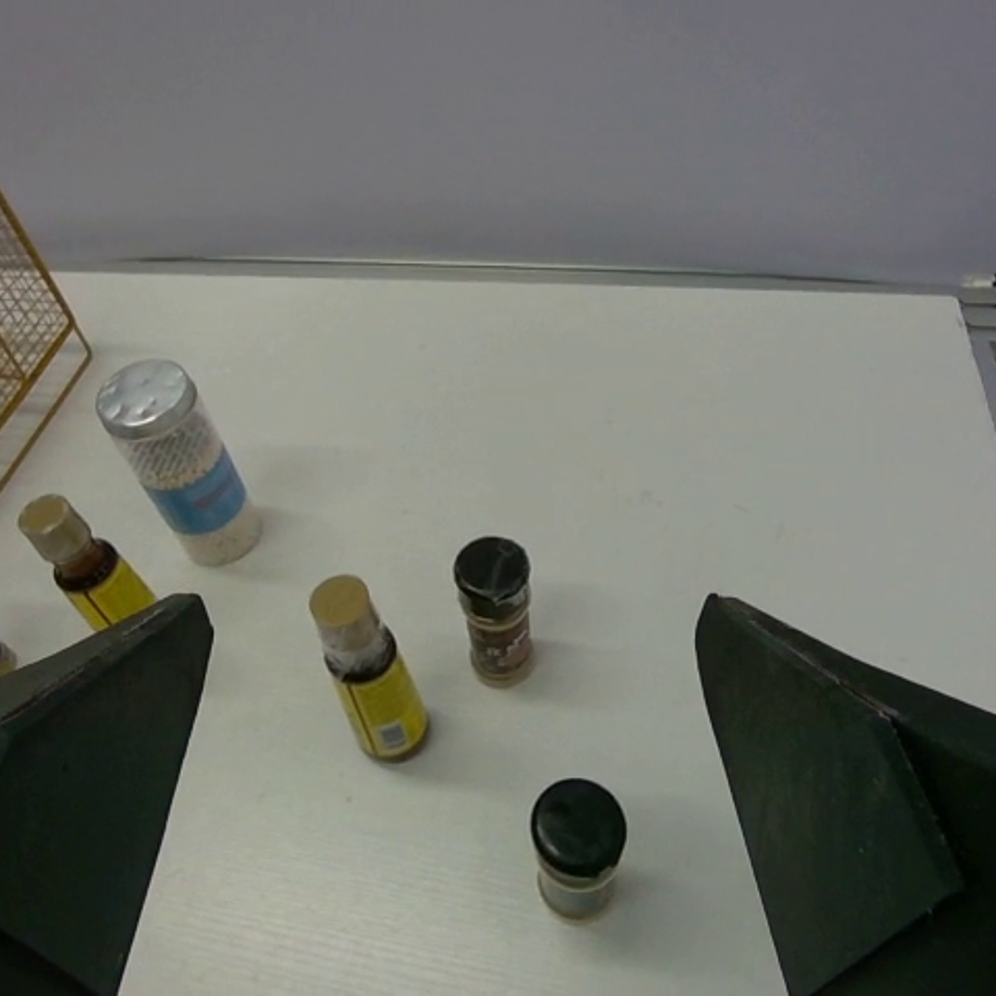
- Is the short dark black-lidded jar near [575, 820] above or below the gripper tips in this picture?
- The short dark black-lidded jar near [575, 820] appears below the gripper tips in the picture.
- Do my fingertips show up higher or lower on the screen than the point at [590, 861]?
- In the image, the fingertips appear higher than the point at [590, 861].
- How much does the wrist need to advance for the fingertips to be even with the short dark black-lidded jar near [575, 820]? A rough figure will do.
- 4 cm from the fingertips.
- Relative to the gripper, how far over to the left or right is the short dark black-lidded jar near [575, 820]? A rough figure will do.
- That's 5 cm to the right.
